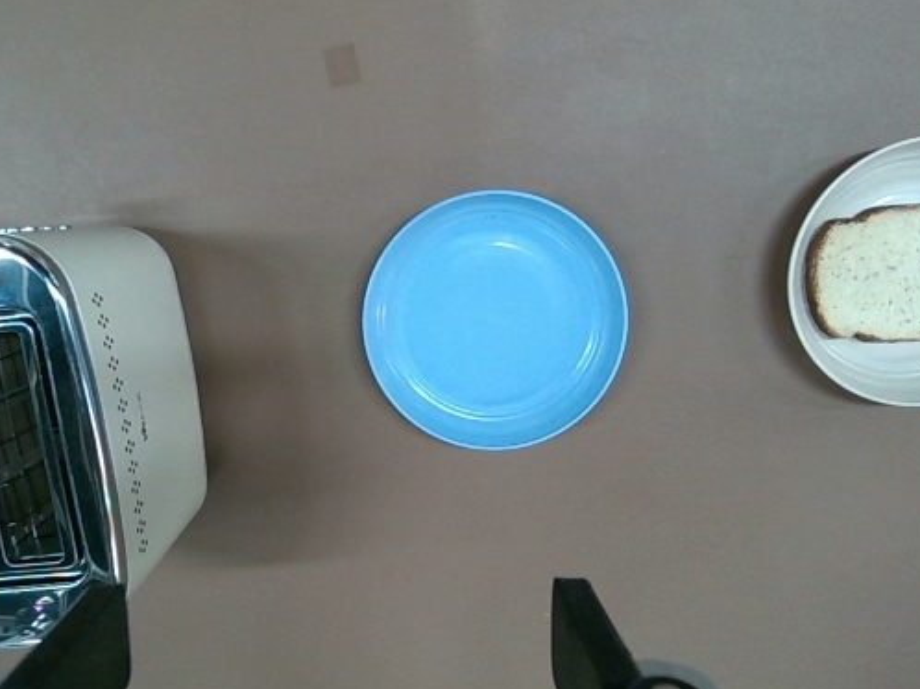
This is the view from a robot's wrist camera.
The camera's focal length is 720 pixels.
| distance between the toaster at (146,409) and the beige plate at (902,372) | 56cm |
| camera depth of the toaster | 47cm |
| depth at the blue plate at (494,320) | 56cm |
| the blue plate at (494,320) measured width | 20cm |
